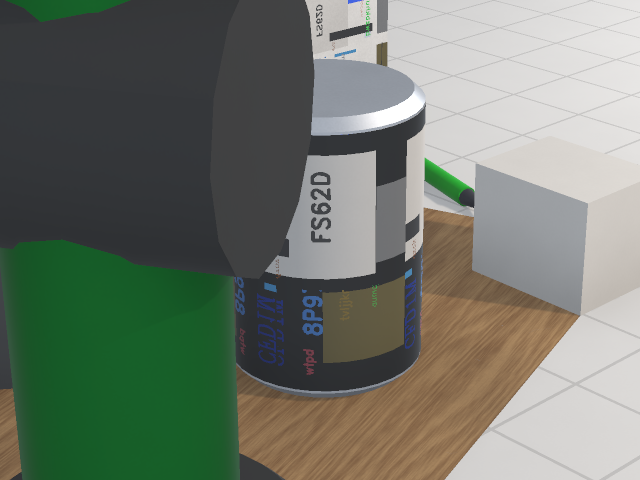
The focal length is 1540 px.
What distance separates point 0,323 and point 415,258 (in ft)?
0.508

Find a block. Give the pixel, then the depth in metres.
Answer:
[559,223], 0.623 metres

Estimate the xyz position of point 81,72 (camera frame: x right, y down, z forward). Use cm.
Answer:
(-5.3, -3.7, 34.4)

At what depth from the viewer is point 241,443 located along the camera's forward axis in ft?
1.777

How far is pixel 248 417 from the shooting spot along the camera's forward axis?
55.8cm

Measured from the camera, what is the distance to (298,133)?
399 millimetres

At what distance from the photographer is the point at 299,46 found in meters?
0.391

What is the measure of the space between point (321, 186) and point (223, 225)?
18.3 cm

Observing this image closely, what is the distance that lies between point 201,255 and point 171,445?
6.3 cm

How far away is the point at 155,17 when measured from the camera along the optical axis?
0.343m

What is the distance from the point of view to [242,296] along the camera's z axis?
56.6cm

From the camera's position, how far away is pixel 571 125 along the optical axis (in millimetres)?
837

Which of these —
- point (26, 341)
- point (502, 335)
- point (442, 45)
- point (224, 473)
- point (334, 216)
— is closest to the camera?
point (26, 341)

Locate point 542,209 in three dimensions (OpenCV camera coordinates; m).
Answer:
(0.091, -0.012, 0.628)

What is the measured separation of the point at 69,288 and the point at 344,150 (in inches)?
6.85

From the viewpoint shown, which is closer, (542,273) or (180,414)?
(180,414)

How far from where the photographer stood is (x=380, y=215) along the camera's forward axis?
54.2cm

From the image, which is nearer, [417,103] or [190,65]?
[190,65]
